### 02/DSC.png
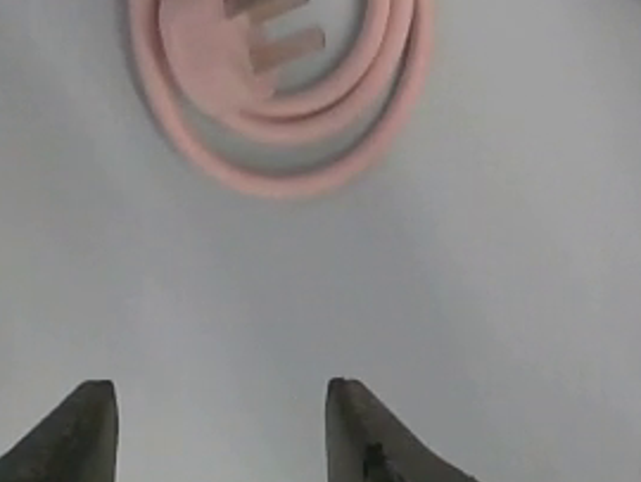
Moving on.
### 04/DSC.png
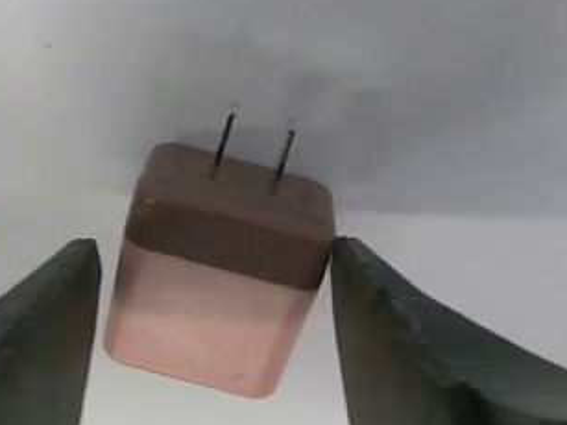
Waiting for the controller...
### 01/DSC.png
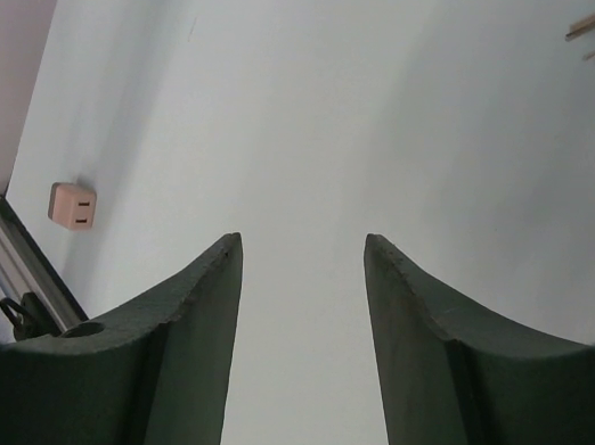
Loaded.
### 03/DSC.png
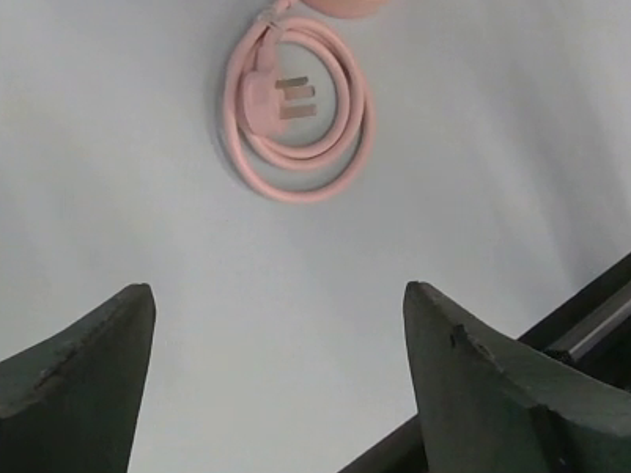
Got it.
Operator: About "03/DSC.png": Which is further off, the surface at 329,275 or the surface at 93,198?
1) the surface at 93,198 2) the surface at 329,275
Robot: 2
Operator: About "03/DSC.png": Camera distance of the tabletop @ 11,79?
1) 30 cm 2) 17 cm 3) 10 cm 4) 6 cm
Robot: 1
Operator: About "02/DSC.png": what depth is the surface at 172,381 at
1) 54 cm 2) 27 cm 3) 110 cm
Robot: 2
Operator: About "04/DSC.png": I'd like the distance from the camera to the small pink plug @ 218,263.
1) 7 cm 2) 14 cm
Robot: 2
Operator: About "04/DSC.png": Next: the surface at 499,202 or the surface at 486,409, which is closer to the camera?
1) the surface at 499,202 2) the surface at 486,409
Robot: 2
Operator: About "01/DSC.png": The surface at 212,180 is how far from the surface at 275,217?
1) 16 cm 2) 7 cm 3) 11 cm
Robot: 2
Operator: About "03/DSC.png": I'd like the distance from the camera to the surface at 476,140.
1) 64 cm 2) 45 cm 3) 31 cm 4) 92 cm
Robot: 2
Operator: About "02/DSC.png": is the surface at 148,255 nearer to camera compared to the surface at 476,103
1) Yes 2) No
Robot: 1
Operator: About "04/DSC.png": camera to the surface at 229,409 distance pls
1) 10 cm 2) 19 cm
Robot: 2
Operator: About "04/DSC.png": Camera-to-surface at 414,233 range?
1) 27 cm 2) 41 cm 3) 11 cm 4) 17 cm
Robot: 4
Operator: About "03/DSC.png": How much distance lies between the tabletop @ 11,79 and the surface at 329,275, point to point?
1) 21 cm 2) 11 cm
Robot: 1
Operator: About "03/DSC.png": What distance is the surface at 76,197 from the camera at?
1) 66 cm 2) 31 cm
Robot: 2
